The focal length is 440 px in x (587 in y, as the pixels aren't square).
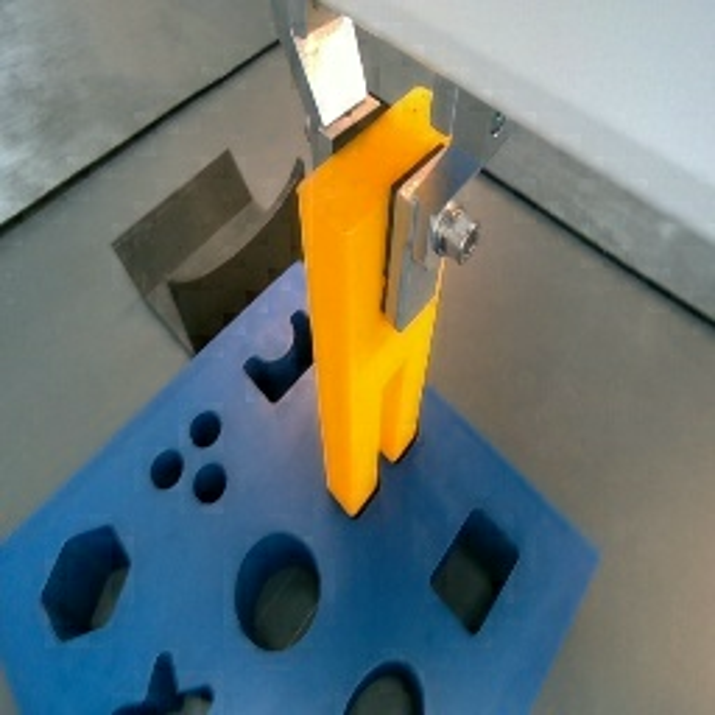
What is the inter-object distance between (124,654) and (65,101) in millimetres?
386

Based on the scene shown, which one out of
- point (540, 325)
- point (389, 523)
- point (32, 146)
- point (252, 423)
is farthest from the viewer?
point (32, 146)

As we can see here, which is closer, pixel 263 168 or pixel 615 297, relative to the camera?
pixel 615 297

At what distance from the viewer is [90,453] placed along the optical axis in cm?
29.9

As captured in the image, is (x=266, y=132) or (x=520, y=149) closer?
(x=520, y=149)

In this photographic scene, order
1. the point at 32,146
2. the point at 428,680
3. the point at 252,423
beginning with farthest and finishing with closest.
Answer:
the point at 32,146
the point at 252,423
the point at 428,680

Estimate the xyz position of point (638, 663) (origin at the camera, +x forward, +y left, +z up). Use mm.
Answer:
(241, -161, -127)

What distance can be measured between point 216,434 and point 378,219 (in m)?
0.18

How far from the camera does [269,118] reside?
18.30 inches

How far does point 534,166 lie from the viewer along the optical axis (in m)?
0.40

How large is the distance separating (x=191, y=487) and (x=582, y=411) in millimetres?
263

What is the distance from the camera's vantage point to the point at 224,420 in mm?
254

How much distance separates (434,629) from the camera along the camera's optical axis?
8.05 inches

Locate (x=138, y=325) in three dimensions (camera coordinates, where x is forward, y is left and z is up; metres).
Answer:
(0.347, 0.168, 0.021)

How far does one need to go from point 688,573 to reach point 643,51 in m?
0.29

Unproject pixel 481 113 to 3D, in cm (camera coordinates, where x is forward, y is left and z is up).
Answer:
(9.9, -3.0, 4.2)

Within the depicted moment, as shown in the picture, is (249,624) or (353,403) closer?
(353,403)

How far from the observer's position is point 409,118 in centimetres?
12.9

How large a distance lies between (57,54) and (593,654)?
54.3cm

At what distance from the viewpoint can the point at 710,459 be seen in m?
0.29

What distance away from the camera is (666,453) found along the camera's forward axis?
295mm

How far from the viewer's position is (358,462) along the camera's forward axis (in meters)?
0.19

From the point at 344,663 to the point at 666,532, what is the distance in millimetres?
215
